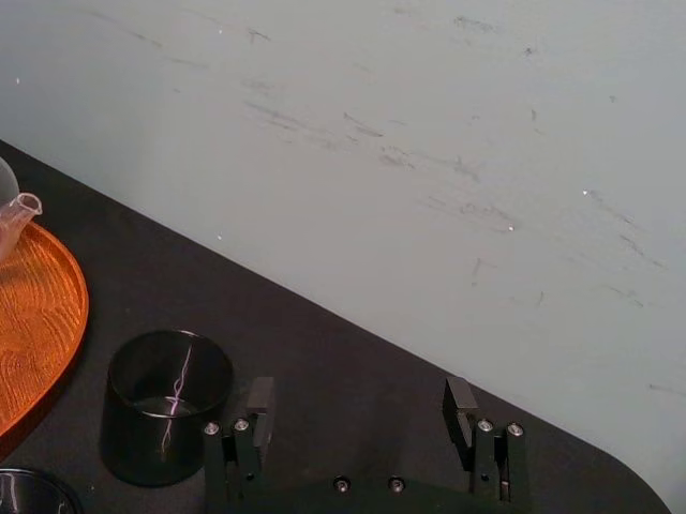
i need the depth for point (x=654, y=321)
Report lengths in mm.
360mm
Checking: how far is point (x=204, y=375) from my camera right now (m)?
0.263m
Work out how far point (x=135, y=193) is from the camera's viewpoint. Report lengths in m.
0.477m
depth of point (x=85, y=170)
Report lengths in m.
0.488m
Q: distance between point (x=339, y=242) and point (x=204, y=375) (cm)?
20.1cm
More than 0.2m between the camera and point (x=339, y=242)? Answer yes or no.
yes
